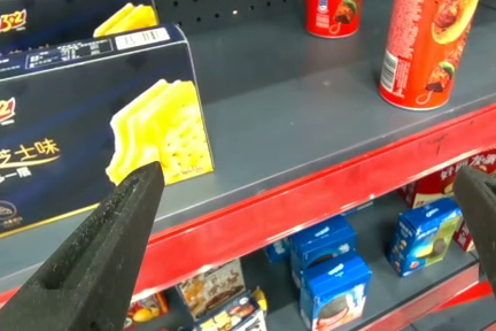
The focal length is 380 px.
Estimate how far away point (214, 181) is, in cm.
28.1
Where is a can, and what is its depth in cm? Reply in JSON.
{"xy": [428, 49], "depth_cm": 30.6}
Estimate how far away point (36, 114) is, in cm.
20.7
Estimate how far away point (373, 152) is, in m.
0.313
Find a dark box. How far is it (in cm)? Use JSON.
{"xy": [26, 158], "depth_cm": 22.1}
